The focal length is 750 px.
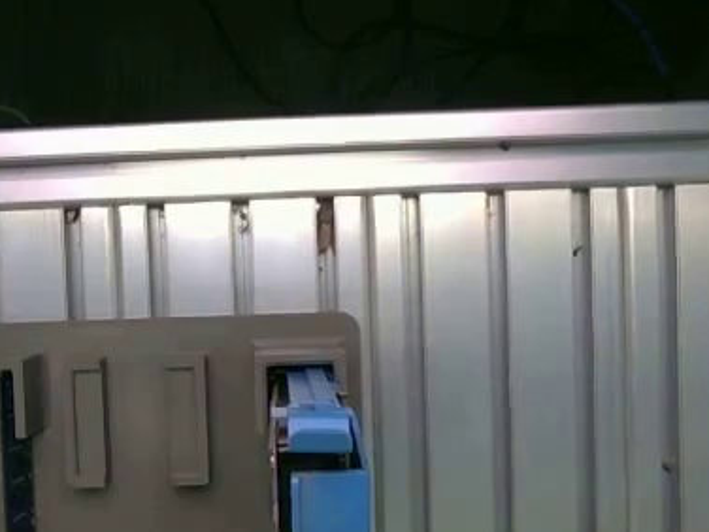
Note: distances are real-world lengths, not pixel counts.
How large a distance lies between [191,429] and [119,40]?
983 millimetres

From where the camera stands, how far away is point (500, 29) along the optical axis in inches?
47.45

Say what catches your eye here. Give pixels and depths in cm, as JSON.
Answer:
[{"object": "holder", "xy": [115, 457], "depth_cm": 33.2}, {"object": "disk", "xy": [319, 483], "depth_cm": 19.2}]

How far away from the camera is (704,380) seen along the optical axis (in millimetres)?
367

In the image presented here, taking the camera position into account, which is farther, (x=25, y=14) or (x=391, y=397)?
(x=25, y=14)

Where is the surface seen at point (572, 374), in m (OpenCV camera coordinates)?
(0.102, 0.052, 0.362)

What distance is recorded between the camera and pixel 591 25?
1217 millimetres

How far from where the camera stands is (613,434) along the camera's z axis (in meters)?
0.363

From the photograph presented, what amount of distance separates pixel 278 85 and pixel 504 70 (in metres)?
0.354

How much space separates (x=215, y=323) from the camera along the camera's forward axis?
33.9cm

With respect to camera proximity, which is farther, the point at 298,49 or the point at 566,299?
the point at 298,49

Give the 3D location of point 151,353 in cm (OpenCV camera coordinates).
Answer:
(-9.3, 4.0, 33.5)

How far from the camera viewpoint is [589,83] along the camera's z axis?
1216 millimetres

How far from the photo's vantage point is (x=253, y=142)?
0.349 meters

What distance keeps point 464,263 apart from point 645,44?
1013 mm

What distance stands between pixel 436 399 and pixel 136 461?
143 millimetres

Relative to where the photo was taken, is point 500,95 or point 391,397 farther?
point 500,95

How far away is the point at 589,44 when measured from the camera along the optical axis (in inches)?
47.89
